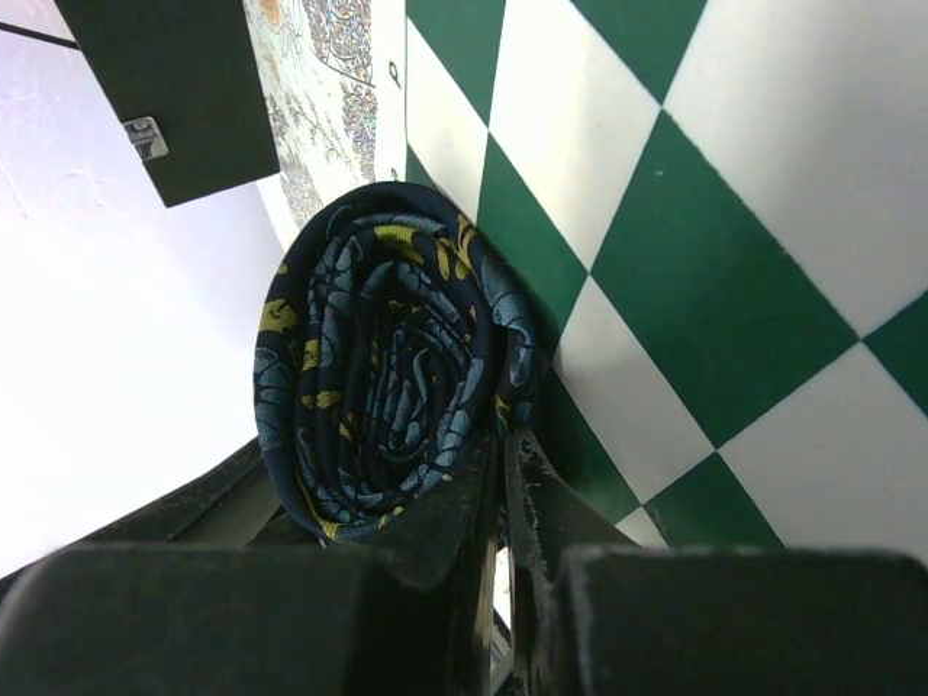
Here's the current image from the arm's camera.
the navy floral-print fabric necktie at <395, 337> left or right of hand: left
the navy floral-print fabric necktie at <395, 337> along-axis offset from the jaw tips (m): 0.031
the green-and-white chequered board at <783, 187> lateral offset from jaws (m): right by 0.031
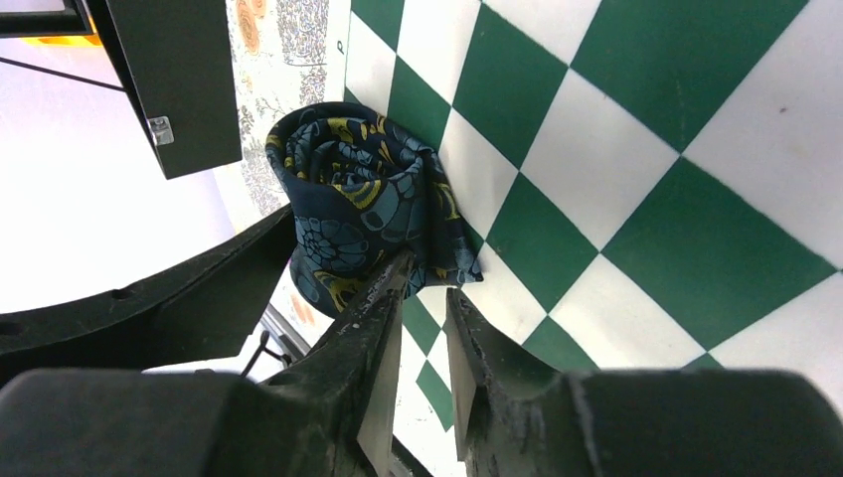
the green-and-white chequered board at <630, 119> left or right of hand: right
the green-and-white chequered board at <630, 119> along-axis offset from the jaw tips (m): 0.009
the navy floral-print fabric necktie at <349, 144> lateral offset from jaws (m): left by 0.035
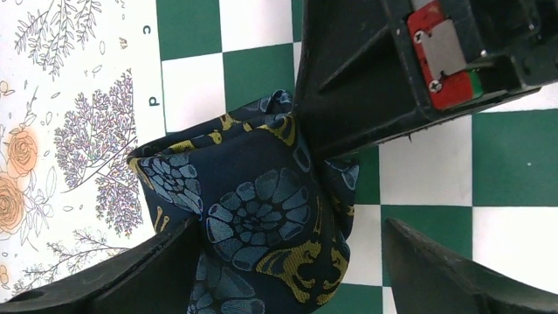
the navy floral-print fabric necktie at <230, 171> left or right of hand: left
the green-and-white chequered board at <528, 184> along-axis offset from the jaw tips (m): 0.011
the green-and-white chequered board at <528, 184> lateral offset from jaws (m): right by 0.092
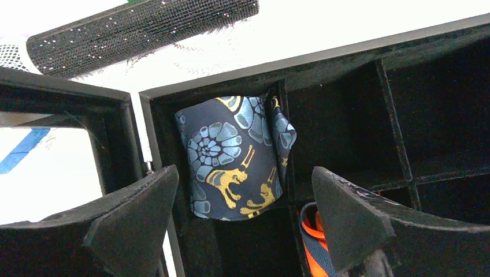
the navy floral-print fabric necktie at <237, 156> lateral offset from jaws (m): left by 0.003
